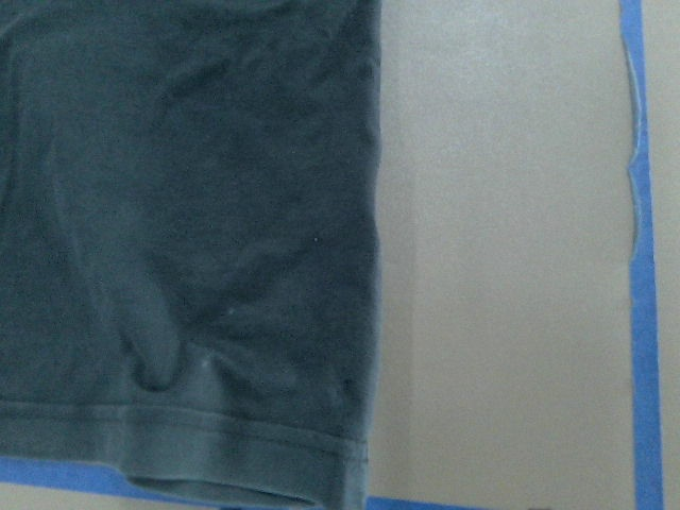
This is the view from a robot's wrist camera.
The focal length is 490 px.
Camera distance of point <369, 392>? Round it.
Answer: Approx. 18cm
What is the true 3D distance from point <271, 35> to point <3, 129>? Round it.
Answer: Approx. 13cm
Quick one: depth of point <287, 290>? Round it.
Answer: Approx. 19cm
Give the depth of point <3, 129> relative to the camera. Round it.
Answer: Approx. 22cm
Can you estimate how far point <287, 290> is from point <237, 73>? Round it.
Answer: Approx. 10cm
In three-dimensional space, how far apart are point <489, 242> and point <13, 351>? Round it.
Answer: Approx. 20cm
Need depth of point <489, 242> from the camera. Round it.
Answer: Approx. 20cm
please estimate depth for point <271, 35>
Round it.
Answer: Approx. 22cm
